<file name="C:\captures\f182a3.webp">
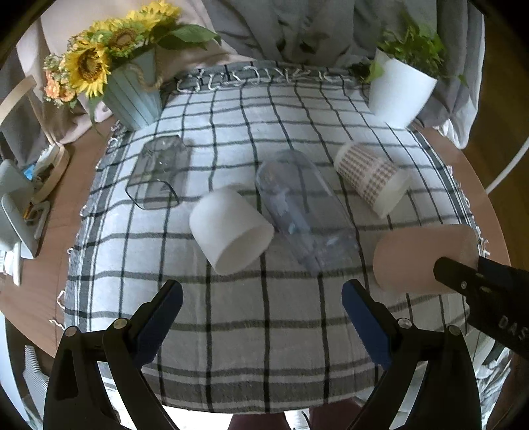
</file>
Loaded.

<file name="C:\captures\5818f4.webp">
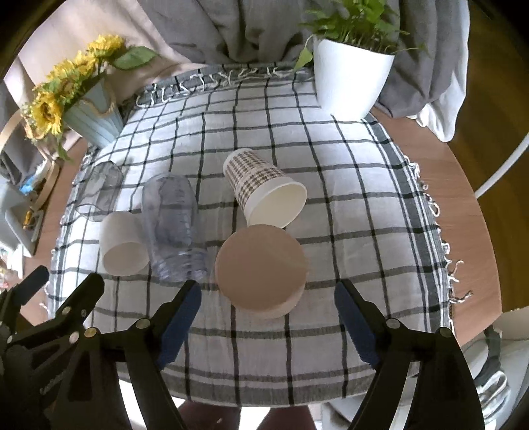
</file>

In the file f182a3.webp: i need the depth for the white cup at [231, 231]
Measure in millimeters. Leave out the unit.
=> 162
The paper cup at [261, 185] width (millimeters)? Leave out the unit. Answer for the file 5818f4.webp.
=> 61
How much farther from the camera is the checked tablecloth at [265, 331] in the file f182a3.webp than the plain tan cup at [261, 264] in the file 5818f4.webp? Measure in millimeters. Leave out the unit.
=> 63
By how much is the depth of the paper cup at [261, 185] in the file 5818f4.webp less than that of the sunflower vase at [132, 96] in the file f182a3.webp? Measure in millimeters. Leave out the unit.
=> 73
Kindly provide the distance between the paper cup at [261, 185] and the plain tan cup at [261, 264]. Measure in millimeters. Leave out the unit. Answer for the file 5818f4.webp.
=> 95
